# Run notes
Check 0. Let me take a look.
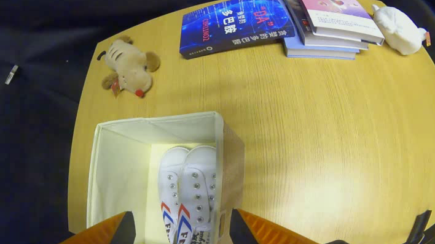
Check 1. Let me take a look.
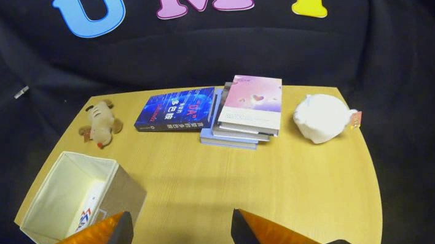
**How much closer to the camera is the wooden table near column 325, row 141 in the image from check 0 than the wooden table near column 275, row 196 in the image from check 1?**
10.4cm.

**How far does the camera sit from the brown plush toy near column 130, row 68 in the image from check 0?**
~45.7cm.

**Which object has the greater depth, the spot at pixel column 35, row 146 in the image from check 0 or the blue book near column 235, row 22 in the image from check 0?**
The spot at pixel column 35, row 146 in the image from check 0.

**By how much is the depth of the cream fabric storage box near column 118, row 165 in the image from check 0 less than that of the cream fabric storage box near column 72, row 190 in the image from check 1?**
11.6cm.

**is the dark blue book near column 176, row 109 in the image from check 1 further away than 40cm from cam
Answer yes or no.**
Yes.

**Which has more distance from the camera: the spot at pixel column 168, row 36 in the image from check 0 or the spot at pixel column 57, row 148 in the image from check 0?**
The spot at pixel column 57, row 148 in the image from check 0.

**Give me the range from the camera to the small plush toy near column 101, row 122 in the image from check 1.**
~64.3cm.

